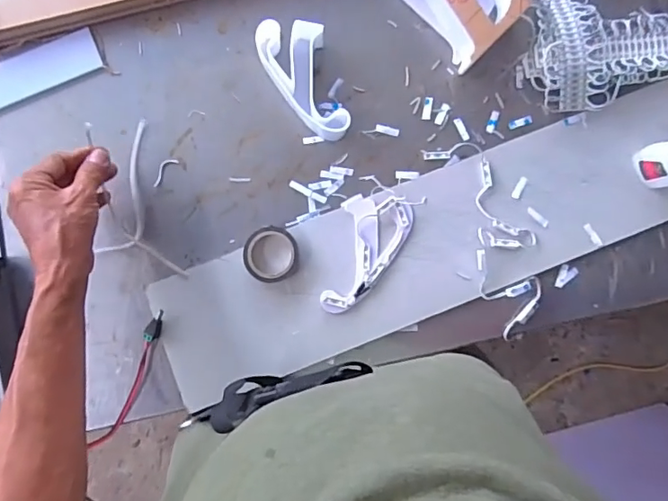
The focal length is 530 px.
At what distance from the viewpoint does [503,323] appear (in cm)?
57.9

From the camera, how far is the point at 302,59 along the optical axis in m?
0.53

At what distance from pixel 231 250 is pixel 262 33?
230mm

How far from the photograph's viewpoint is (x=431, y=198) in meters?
0.57

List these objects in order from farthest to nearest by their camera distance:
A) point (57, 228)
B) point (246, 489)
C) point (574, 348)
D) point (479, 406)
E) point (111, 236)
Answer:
point (574, 348) → point (111, 236) → point (57, 228) → point (479, 406) → point (246, 489)

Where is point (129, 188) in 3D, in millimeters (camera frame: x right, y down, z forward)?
(-224, -68, 549)

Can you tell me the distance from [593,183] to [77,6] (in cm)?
58.4

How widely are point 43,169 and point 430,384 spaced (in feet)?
1.21

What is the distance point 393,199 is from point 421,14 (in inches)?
8.33

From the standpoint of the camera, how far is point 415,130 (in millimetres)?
573

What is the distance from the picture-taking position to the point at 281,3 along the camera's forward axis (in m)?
0.57

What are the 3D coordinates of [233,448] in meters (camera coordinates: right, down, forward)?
(-0.067, 0.127, 0.351)

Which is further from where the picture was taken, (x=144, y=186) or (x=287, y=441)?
(x=144, y=186)

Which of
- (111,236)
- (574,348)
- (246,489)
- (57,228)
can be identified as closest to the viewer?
(246,489)

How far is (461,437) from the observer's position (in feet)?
1.05

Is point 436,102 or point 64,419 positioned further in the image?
point 436,102

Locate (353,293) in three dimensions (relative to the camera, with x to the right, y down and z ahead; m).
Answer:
(0.018, 0.043, 0.560)

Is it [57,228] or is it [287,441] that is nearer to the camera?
[287,441]

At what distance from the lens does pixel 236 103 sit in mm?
562

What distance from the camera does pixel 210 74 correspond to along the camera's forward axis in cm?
55.7

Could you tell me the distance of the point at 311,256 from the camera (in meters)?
0.56

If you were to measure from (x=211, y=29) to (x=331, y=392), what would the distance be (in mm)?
417

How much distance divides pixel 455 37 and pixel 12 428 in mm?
551
